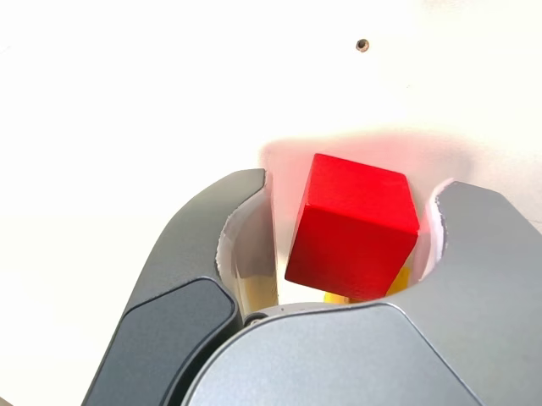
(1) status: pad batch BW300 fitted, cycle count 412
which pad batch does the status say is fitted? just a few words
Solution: Pad batch BW300
(2) In the actual world, point (334, 144) is how far from point (485, 390)?
Solution: 4.1 inches.
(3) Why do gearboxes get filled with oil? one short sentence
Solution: Oil cuts friction and wear between the gears and carries away heat.
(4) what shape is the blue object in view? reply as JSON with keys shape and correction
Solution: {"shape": "cube", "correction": "the object is red, not blue"}
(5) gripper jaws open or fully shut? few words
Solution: Open, not fully shut
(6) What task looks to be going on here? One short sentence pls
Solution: The gripper seems to be picking up or placing a block.
(7) So how far away from us is the red cube seen at (354, 223) in this picture?
Solution: 4.0 inches.
(8) Calculate the distance from point (434, 85) to the red cube seen at (354, 223).
Solution: 2.4 inches.
